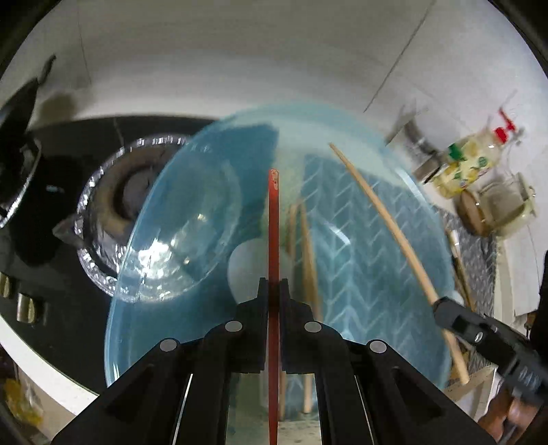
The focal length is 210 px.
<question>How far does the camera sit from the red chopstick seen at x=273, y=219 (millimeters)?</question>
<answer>Close to 140 mm.</answer>
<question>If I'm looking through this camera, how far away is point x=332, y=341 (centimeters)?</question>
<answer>About 7 cm.</answer>
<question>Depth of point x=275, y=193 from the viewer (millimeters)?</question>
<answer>148 mm or so.</answer>
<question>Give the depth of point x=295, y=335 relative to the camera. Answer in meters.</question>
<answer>Maybe 0.07 m.</answer>
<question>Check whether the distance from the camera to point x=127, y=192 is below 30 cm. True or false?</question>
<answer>True.</answer>
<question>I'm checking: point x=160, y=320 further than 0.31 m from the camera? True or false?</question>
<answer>False.</answer>
